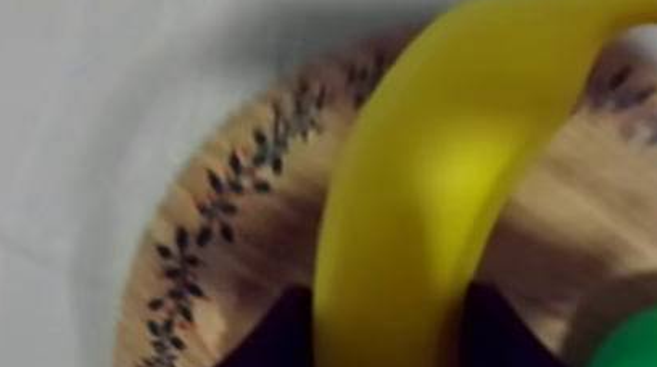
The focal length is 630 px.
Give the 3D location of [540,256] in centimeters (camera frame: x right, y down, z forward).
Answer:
(7.7, 2.7, 21.8)

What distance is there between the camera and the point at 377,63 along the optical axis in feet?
0.741

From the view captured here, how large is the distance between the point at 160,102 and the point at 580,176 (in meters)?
0.170

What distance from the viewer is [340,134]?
232mm

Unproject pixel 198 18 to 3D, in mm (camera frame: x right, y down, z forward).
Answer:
(-55, -68, 252)

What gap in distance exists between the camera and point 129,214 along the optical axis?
26.1 cm

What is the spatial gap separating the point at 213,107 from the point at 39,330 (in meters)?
0.139

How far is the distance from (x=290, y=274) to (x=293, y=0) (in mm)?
108

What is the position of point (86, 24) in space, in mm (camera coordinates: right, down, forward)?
(-113, -72, 267)

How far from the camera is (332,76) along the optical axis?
230 millimetres

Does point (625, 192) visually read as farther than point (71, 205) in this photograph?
No

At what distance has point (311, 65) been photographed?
23.2 cm

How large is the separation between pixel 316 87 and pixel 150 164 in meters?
0.080

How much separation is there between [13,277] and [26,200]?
0.127 ft

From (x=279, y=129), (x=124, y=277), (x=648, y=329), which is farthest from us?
(x=124, y=277)

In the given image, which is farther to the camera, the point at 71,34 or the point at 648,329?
the point at 71,34

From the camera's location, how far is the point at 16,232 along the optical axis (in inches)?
10.89

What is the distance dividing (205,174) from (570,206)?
0.139m

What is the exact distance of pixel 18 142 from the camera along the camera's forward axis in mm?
276

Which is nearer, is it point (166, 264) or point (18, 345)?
point (166, 264)

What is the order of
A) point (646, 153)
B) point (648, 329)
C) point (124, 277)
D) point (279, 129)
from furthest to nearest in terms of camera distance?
point (124, 277)
point (279, 129)
point (646, 153)
point (648, 329)

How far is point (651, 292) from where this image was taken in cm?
20.7

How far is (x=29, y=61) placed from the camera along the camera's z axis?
0.902 ft
